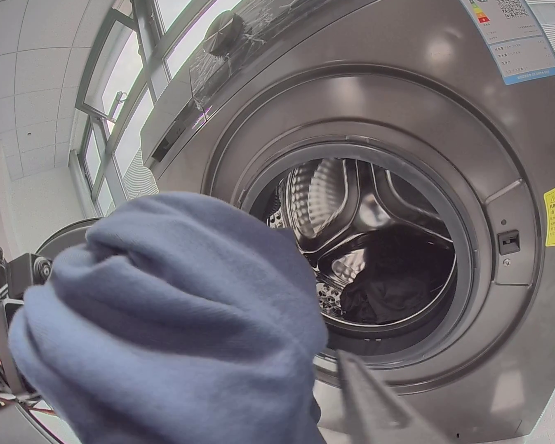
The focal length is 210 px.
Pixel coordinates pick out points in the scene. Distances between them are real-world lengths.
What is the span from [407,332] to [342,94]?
320mm

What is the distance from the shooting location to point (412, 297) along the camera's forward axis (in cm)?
29.6

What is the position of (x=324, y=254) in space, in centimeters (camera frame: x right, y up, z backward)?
(12.8, -8.9, -57.5)

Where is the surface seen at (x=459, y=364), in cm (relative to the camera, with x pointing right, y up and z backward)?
(23.0, -18.2, -17.8)

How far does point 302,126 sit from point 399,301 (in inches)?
12.00

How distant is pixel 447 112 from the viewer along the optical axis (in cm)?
13.4

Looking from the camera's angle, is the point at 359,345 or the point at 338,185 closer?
the point at 359,345

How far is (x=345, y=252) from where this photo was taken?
21.17 inches

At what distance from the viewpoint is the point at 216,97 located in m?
0.25

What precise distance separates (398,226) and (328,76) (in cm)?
36.7

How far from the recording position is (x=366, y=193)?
1.494 feet

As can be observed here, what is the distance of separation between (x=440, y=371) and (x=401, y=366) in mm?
57

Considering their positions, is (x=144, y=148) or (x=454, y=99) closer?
(x=454, y=99)

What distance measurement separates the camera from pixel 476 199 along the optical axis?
14.0 centimetres

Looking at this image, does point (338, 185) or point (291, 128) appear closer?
point (291, 128)

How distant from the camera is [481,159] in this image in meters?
0.13

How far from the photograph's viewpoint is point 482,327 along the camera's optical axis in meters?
0.15

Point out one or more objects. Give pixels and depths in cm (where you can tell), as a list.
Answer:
- blue garment (180, 336)
- dark garment (396, 279): 33.0 cm
